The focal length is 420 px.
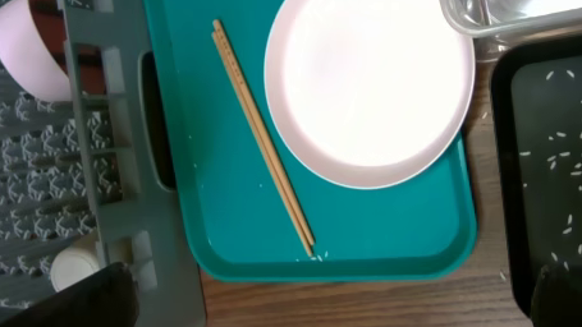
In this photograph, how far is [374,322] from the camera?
374 mm

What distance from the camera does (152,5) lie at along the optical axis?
45.4 centimetres

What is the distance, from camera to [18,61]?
15.95 inches

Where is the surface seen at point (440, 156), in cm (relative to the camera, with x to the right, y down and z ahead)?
(11.8, -0.5, 31.7)

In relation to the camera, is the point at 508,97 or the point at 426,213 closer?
the point at 508,97

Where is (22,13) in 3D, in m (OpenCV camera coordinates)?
(-0.237, -0.134, 0.384)

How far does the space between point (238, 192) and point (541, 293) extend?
0.365 m

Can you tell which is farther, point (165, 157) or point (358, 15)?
point (165, 157)

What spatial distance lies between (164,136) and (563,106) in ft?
1.244

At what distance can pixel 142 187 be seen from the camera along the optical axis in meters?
0.441

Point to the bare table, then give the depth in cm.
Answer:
[349,316], 38.6 cm

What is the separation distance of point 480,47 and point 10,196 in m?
0.648

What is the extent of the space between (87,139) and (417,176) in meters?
0.300

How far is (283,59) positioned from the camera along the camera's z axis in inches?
14.82

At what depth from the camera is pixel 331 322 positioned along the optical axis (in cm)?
39.8

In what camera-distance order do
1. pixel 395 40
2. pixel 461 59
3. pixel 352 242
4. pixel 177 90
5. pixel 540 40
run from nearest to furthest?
pixel 540 40 → pixel 461 59 → pixel 395 40 → pixel 352 242 → pixel 177 90

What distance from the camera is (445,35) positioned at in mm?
298

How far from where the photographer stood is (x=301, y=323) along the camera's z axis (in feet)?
1.373
